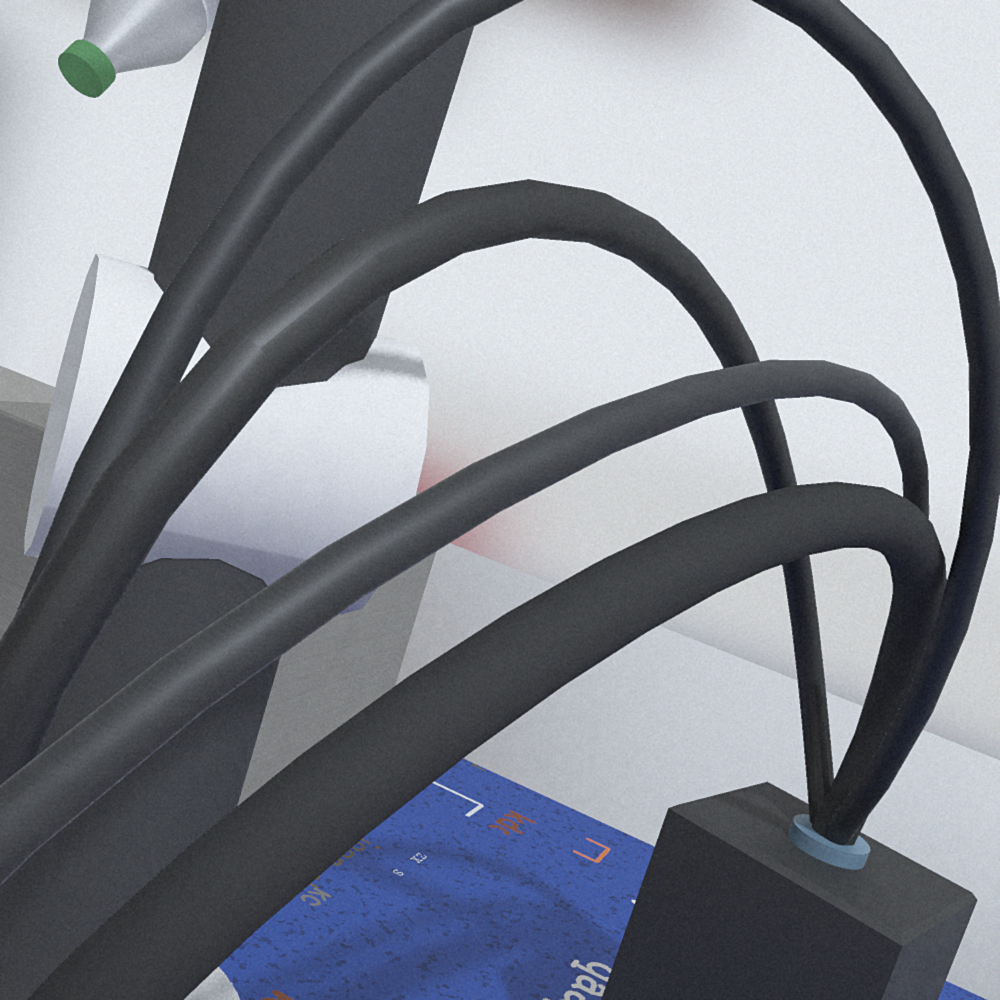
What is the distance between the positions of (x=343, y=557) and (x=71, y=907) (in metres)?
0.215

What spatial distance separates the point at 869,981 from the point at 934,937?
3.2 cm

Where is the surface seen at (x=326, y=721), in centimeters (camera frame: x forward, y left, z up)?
(178.7, 25.4, -32.4)

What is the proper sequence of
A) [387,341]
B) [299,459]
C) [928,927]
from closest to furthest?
[299,459] < [387,341] < [928,927]

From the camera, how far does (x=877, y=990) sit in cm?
33.3

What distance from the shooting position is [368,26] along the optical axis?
0.259m

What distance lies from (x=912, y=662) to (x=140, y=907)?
254 mm

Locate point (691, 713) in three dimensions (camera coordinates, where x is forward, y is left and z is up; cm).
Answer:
(357.8, -56.0, -62.5)

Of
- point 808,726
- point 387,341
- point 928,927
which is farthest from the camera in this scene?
point 808,726

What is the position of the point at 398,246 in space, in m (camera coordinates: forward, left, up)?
(0.153, 0.013, 0.032)

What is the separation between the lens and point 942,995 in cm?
57.1

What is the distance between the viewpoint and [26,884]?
299 millimetres

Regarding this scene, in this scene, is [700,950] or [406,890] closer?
[700,950]

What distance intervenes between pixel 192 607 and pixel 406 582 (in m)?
1.601

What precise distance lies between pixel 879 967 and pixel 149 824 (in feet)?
0.649

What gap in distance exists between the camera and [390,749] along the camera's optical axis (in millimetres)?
160

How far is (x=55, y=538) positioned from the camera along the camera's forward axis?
174mm

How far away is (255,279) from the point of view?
0.885 feet

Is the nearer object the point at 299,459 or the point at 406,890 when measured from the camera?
the point at 299,459

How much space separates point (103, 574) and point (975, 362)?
0.208m

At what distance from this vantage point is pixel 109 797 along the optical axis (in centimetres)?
29.2

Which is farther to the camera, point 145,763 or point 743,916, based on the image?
point 743,916

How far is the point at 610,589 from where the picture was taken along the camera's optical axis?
0.607 ft
